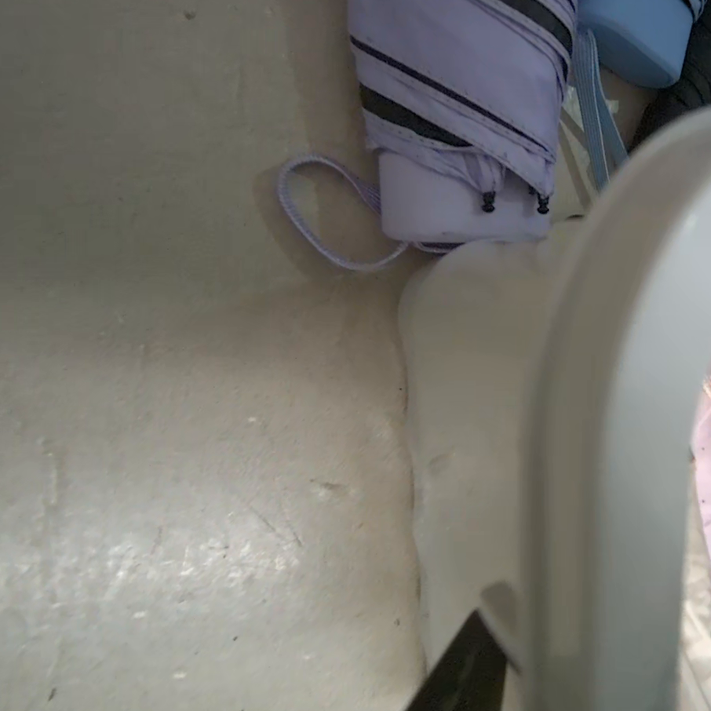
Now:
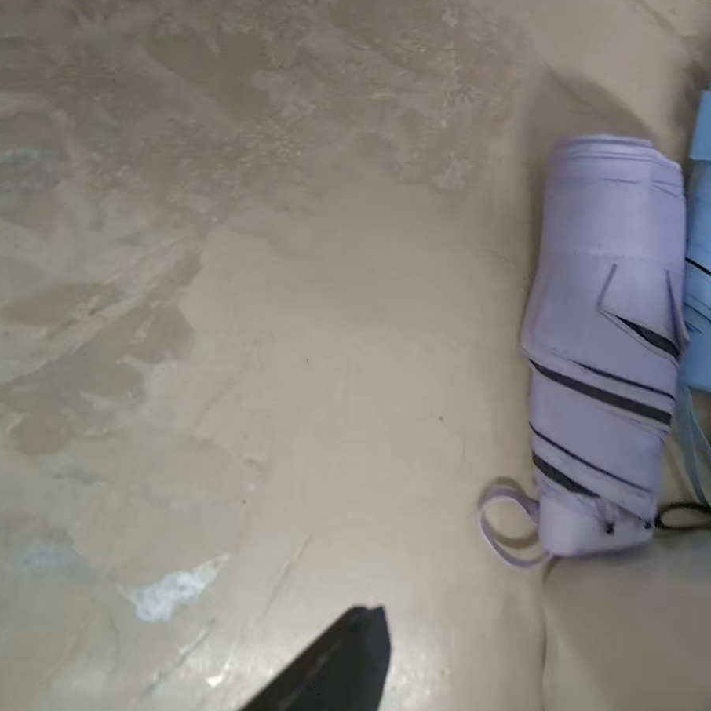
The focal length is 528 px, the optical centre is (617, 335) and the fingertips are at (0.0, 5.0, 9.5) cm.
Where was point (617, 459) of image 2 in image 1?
[492, 86]
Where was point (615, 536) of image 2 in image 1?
[497, 218]
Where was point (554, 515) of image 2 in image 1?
[401, 180]
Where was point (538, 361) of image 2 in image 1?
out of view
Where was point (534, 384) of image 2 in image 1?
out of view
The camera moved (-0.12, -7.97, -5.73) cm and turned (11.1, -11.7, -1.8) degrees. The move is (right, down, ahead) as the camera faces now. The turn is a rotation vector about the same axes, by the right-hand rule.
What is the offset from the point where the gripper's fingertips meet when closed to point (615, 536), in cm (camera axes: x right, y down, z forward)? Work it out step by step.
In image 1: (497, 218)
Lens distortion: small, but non-square pixels can throw off triangulation
Depth ≈ 21.7 cm
Right of the camera ≈ -0.1 cm
Down from the camera ≈ 7.7 cm
Offset = (right, down, depth) - fingertips = (-0.1, 7.7, 21.7) - (0.0, 5.0, 9.5) = (-0.1, 2.7, 12.2) cm
Between the fingers? no
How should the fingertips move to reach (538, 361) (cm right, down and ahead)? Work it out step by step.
In image 1: out of view, so can't triangulate
Depth ≈ 20.9 cm
Right of the camera = (x - centre x) × depth / focal length = (538 - 617) × 20.9 / 528 = -3.1 cm
Down from the camera = (y - centre y) × depth / focal length = (361 - 335) × 20.9 / 528 = 1.0 cm
Offset = (right, down, depth) - fingertips = (-3.1, 1.0, 20.9) - (0.0, 5.0, 9.5) = (-3.1, -4.0, 11.4) cm
Between the fingers? no
